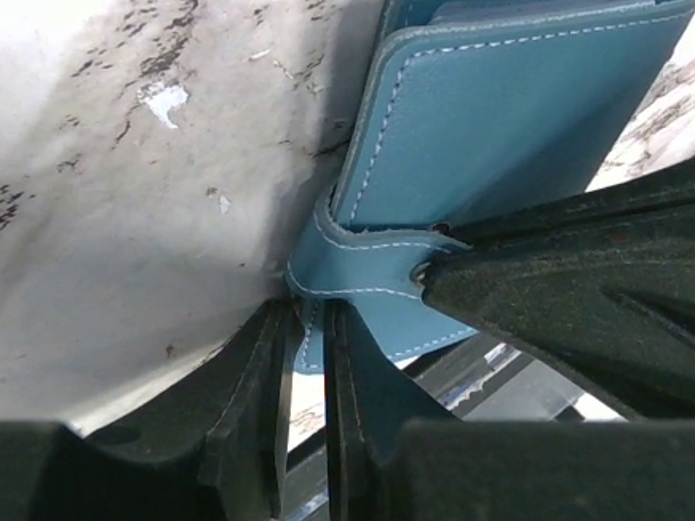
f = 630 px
Please report the distance between the lens and the surface at 238,433.
1. 240 mm
2. 136 mm
3. 77 mm
Answer:
3
What's the spatial distance between the surface at 238,433 and the surface at 448,128?
1. 246 mm
2. 493 mm
3. 123 mm
4. 61 mm
Answer:
4
What's the depth to the surface at 256,67?
1. 138 mm
2. 64 mm
3. 94 mm
Answer:
3
Distance from camera to the surface at 235,480: does it exceed 140 mm?
1. No
2. Yes
Answer:
1
Does the surface at 80,10 or the surface at 448,128 sit farther from the camera?
1. the surface at 448,128
2. the surface at 80,10
Answer:
1
What distance separates the surface at 242,405 from the camera?
1. 85 mm
2. 60 mm
3. 120 mm
4. 42 mm
Answer:
1
How far does the camera sit from the surface at 267,277?
1. 363 mm
2. 138 mm
3. 224 mm
Answer:
2
